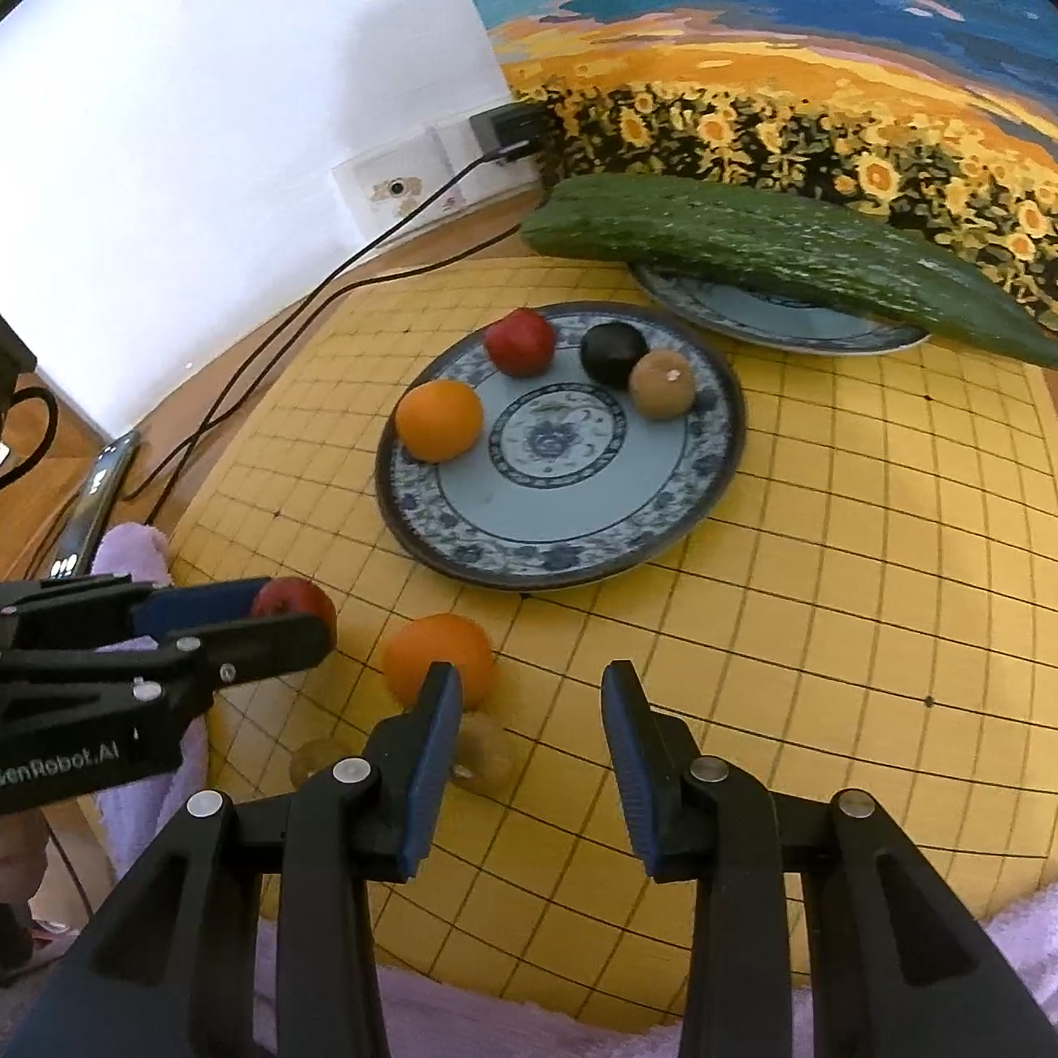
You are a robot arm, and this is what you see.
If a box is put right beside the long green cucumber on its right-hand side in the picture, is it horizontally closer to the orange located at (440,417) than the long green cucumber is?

no

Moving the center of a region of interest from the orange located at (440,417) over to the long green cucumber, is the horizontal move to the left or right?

right

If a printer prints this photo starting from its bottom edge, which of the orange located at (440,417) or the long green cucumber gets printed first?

the orange

